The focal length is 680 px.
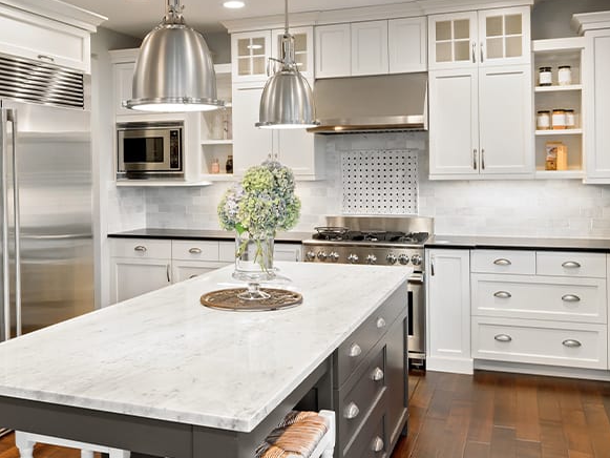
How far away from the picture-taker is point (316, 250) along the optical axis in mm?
5147

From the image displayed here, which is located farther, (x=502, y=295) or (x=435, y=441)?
(x=502, y=295)

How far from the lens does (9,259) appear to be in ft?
12.0

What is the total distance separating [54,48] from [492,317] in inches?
135

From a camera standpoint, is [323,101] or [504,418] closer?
[504,418]

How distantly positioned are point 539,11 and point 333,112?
1720mm

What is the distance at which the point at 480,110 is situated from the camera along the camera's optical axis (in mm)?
5076

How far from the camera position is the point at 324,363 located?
2218mm

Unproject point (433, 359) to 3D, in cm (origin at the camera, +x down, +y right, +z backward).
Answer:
(94, 92, -499)

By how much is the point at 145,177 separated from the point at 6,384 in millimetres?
4282

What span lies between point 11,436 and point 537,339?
3.43 m

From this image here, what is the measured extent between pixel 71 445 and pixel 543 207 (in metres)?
4.36

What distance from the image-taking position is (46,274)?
13.0 ft

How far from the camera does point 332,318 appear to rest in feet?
8.06

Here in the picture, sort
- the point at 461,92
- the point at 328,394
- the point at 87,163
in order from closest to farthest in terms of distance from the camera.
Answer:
the point at 328,394, the point at 87,163, the point at 461,92

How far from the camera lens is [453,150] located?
516 centimetres

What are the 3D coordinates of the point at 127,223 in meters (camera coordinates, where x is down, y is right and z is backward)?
(-0.05, -1.61, -6.12)

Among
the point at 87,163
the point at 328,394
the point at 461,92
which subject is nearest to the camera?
the point at 328,394

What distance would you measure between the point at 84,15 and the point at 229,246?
6.73 ft

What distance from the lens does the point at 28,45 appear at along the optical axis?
3893mm

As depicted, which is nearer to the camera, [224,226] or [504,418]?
[224,226]

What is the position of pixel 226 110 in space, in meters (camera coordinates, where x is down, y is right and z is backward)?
(-1.04, -0.70, -5.99)

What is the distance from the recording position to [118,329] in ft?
7.50
